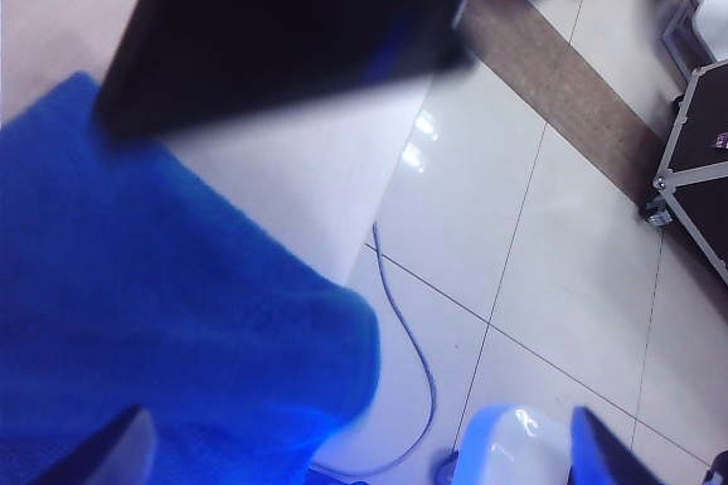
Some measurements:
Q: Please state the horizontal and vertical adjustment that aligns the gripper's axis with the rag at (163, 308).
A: You'd move 0.074 m left and 0.049 m down.
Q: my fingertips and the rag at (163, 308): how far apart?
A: Estimated at 0.120 m.
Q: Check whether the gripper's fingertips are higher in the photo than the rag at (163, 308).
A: No.
